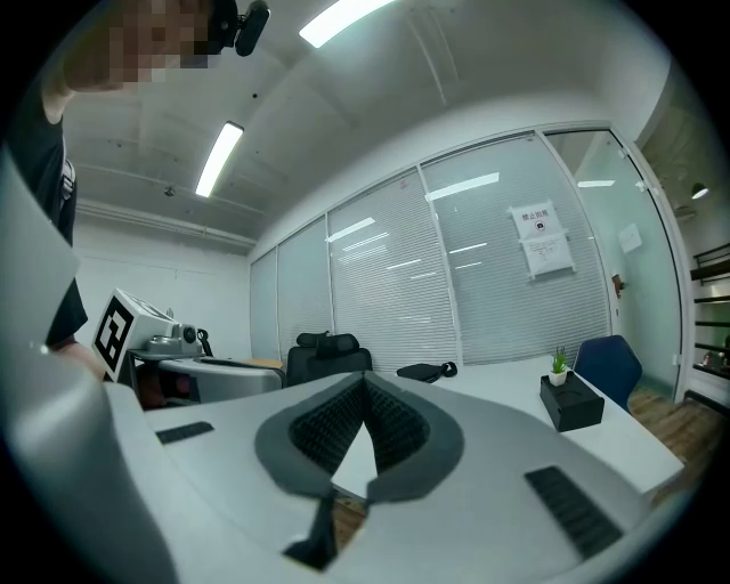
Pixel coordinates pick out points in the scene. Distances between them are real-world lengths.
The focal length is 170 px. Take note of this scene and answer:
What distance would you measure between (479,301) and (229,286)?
11.780 feet

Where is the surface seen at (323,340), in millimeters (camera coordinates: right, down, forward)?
(-318, 388, 1266)

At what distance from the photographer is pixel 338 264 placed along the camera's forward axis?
65.24 inches

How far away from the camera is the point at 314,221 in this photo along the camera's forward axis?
1937 mm

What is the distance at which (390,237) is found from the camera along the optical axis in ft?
4.48

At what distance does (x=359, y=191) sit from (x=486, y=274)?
1.33 meters

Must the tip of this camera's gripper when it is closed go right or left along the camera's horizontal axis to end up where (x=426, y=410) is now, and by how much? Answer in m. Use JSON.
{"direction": "right", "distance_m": 0.033}

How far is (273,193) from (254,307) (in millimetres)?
2029

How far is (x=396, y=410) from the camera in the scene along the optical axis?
7.2 centimetres

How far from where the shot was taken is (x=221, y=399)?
9.8 centimetres

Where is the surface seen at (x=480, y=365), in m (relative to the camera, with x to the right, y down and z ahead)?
(0.725, 0.476, 0.909)

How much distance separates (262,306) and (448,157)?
2.99 m

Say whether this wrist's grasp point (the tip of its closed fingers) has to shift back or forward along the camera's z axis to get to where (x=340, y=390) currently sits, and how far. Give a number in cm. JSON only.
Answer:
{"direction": "back", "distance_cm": 2.4}

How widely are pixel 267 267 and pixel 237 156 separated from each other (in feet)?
5.85

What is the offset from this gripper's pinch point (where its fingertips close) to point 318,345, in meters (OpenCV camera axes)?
(-0.329, 0.349, 1.090)

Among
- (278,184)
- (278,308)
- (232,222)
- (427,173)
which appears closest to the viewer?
(427,173)

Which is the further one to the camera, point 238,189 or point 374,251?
point 238,189

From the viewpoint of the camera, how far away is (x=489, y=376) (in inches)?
28.15

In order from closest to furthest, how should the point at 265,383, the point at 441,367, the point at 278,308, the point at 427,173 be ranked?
the point at 265,383 → the point at 441,367 → the point at 427,173 → the point at 278,308

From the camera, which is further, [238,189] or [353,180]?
[238,189]

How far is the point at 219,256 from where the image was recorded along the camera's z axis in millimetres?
2599

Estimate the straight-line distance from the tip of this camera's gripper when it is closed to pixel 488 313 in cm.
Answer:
114.6

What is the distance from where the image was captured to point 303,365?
50.96 inches

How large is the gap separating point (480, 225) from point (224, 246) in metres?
3.87

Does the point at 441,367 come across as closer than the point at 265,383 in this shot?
No

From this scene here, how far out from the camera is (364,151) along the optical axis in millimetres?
1591

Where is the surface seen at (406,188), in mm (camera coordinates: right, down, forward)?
(353, -859, 1319)
